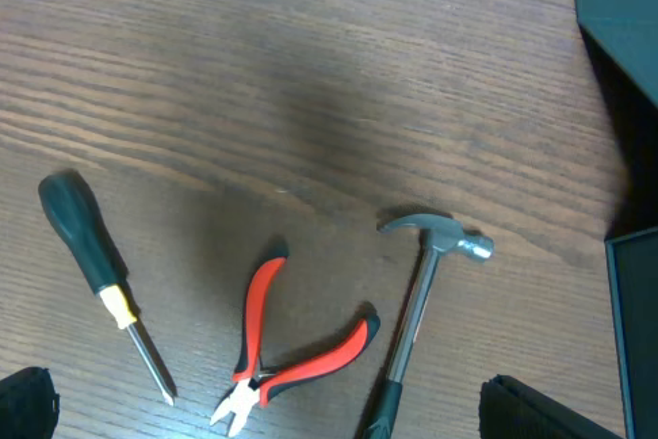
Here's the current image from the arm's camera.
Am I, at my fingertips, closer than 8cm to the pliers? (yes/no) No.
